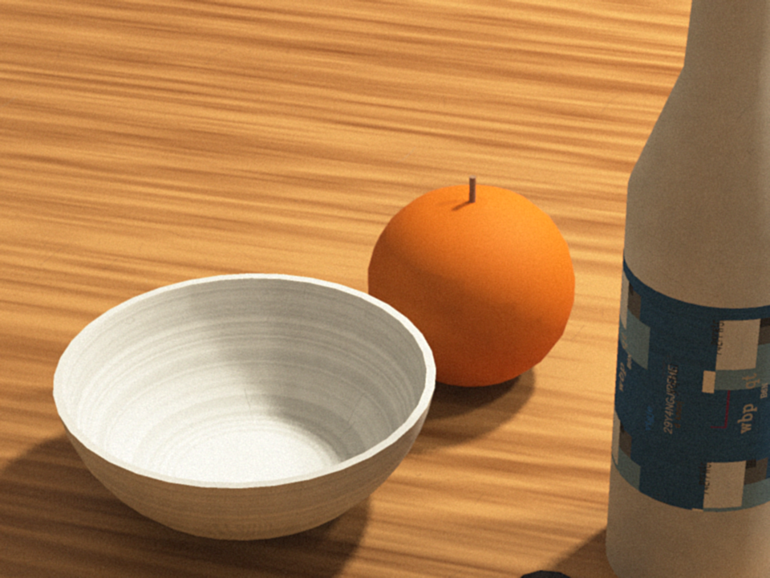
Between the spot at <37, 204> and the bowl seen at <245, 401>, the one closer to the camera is the bowl seen at <245, 401>.
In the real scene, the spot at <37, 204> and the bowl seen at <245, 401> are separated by 0.189m, point to point.
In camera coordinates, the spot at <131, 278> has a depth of 0.862m.
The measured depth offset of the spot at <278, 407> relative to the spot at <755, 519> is 0.102m.
